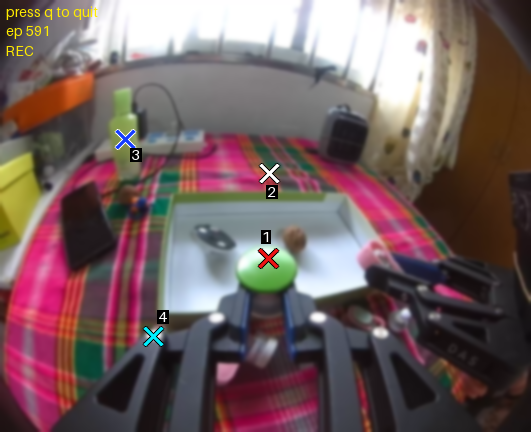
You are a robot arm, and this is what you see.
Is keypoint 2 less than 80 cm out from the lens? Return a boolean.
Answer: True
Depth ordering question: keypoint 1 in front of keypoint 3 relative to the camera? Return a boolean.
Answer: True
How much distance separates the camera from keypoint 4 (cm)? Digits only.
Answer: 6.3
